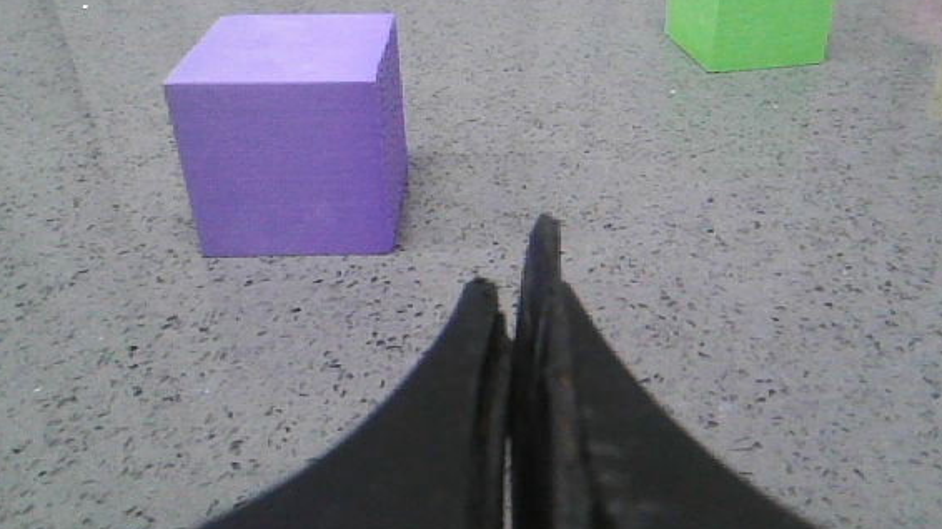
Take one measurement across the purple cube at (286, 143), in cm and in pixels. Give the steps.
Actual span ≈ 8.0 cm
Opposite edges: (284, 16), (288, 254)
Apparent span = √((288 − 284)² + (254 − 16)²) = 238 px
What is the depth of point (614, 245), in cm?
26.2
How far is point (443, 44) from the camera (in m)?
0.43
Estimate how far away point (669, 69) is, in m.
0.40
